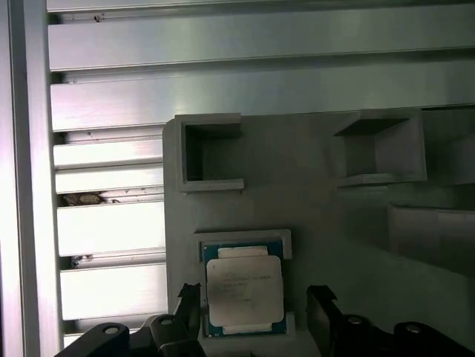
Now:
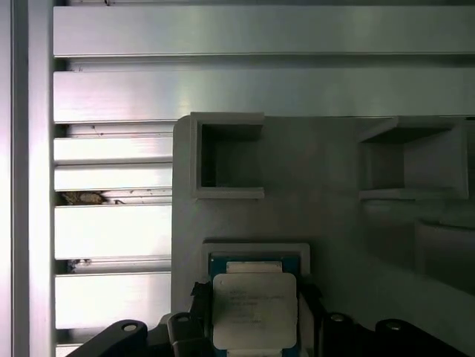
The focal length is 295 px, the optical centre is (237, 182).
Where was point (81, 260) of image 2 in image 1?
[83, 257]
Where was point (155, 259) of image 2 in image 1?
[152, 252]
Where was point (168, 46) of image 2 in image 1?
[154, 56]
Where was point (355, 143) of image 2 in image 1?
[329, 137]
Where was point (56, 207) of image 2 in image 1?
[58, 209]
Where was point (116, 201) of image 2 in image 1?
[113, 201]
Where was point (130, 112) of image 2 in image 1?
[124, 118]
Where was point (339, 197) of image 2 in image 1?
[317, 186]
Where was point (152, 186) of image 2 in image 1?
[146, 185]
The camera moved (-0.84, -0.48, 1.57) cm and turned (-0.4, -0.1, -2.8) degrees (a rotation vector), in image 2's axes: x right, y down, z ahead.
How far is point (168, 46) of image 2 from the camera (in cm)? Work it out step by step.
Same point in image 1: (154, 56)
Lens distortion: small
Corrected for the turn = (154, 56) rotated by (0.4, 0.1, 2.8) degrees = (161, 50)
Disparity in x = 161 - 168 = -7 px, too small to triangulate
Estimated depth ≈ 17.5 cm
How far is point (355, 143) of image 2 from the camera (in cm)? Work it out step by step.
Same point in image 1: (329, 137)
Lens distortion: small
Corrected for the turn = (329, 137) rotated by (0.4, 0.1, 2.8) degrees = (332, 139)
Disparity in x = 332 - 355 = -23 px
Pixels from centre = 332 - 237 = 95 px
Depth = (focal length · move right - pixels from centre · move ahead) / disparity = (295 · (-0.84) - 95 · 1.57) / (-23) = (-247.8 - 149.15) / (-23) = -396.95 / (-23) = 17.3 cm
